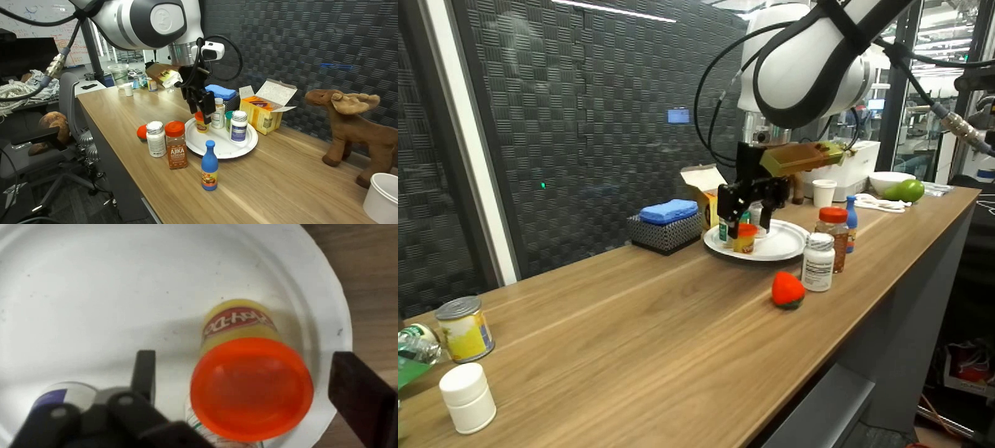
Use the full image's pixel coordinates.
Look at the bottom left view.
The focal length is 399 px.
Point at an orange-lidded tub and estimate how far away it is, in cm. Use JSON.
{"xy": [249, 383], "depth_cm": 16.3}
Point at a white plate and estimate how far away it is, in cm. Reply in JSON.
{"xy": [93, 263], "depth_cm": 19.5}
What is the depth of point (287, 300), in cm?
19.1
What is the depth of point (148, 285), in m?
0.200
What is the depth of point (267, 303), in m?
0.201
